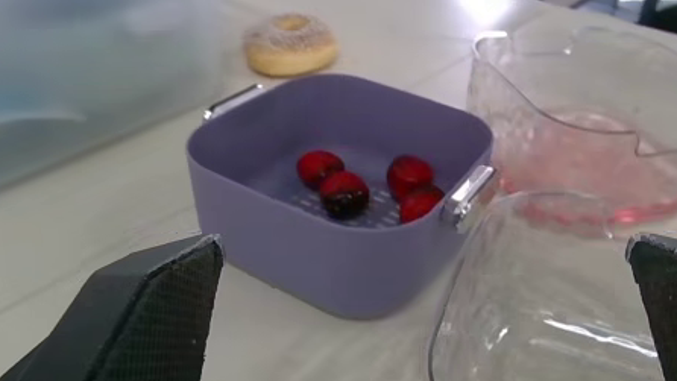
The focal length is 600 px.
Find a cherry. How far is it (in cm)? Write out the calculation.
Position in the image: (343, 190)
Endpoints: (334, 173), (355, 216)
Span in the image = sqrt((355 - 334)^2 + (216 - 173)^2) = 48 px
Actual span ≈ 3.0 cm
Distance from the camera = focal length * actual span / span in the image = 600 * 3.0 / 48 = 37.5 cm
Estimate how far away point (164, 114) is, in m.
0.453
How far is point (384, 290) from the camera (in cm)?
28.6
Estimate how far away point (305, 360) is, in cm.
27.4
